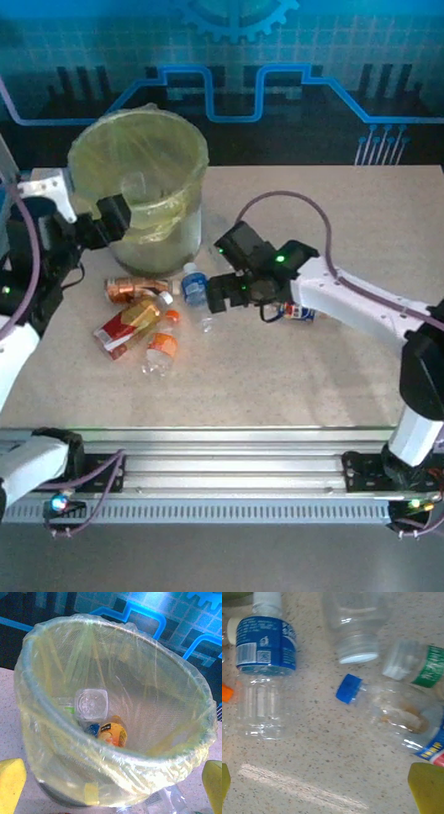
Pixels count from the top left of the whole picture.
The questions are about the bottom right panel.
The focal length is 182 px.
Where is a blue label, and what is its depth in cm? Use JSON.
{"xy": [265, 642], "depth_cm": 16.8}
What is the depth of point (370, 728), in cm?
21.5
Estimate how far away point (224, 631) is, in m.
0.206
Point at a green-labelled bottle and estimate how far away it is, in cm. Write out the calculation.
Position in the image: (430, 670)
Opposite edges: (421, 686), (438, 647)
Apparent span = √((438 - 421)² + (686 - 647)²) = 43 px
Real span ≈ 3.8 cm
Distance = focal length × real span / apparent span = 182 × 3.8 / 43 = 16.1 cm
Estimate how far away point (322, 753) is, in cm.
22.3
